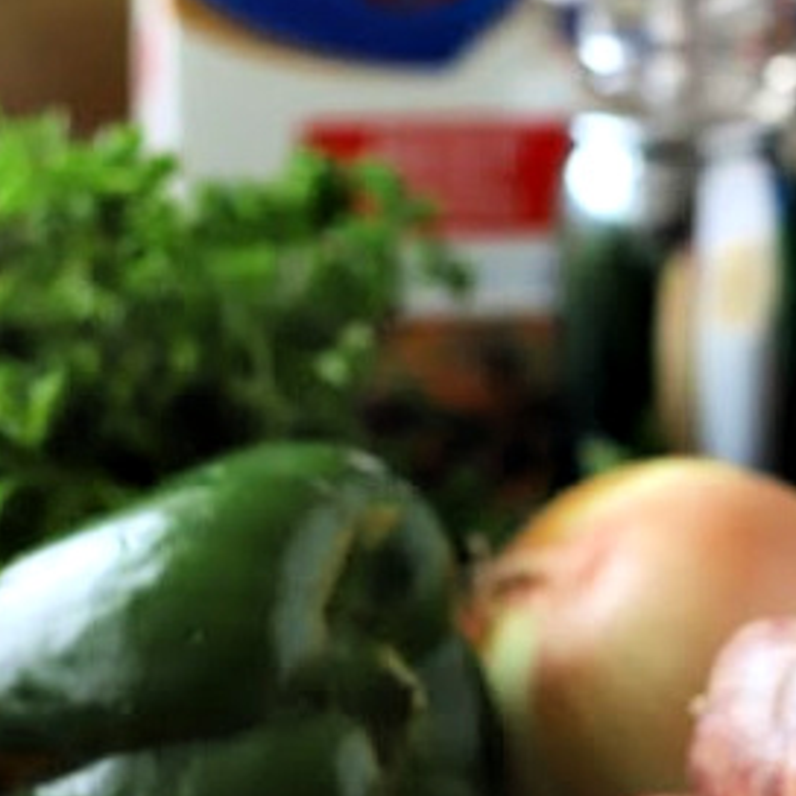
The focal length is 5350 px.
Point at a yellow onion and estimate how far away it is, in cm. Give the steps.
Location: (636, 627)
Edges: (507, 779), (768, 478)
Size in the image = √((768 - 507)² + (779 - 478)²) = 398 px
Actual size ≈ 6.2 cm
Depth = focal length · actual size / size in the image = 5350 · 6.2 / 398 = 83.3 cm
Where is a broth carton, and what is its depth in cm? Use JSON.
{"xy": [393, 7], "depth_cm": 96.6}
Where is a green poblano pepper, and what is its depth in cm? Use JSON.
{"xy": [223, 736], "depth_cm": 76.9}
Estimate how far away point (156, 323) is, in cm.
86.3
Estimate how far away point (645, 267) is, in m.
0.92
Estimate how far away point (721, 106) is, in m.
0.92
